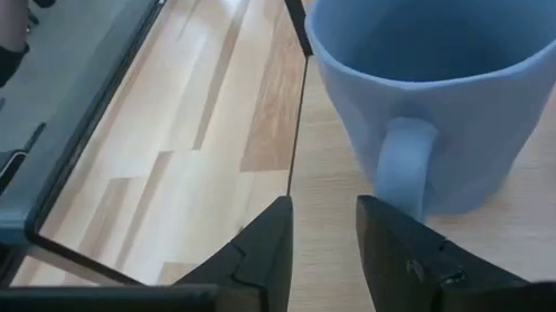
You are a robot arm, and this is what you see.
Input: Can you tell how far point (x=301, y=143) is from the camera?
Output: 226 mm
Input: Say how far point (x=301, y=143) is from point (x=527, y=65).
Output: 142 mm
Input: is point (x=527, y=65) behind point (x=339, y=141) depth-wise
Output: nope
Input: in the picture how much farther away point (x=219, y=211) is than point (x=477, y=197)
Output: 115 mm
